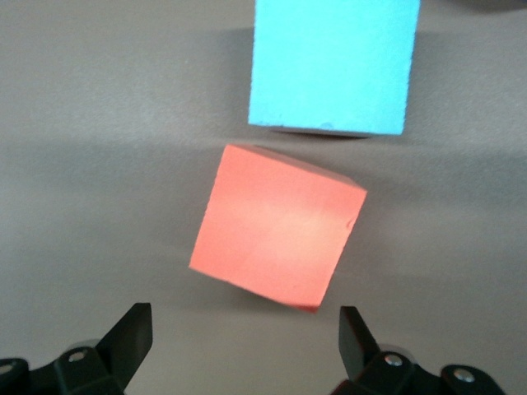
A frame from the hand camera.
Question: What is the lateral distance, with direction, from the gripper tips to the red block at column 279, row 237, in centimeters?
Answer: right by 1.6

